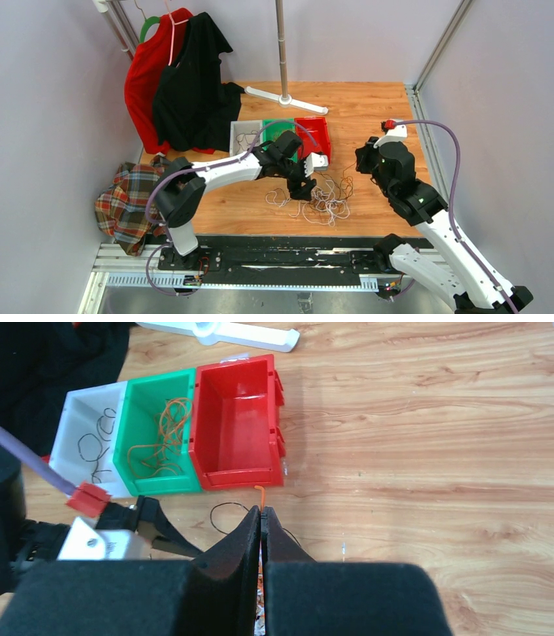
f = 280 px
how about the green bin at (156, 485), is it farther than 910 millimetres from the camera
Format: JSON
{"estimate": false}
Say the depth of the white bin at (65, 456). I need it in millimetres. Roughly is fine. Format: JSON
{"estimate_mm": 451}
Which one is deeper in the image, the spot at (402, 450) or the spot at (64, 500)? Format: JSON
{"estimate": "spot at (64, 500)"}
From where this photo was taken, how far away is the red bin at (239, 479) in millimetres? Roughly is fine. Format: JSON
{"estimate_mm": 393}
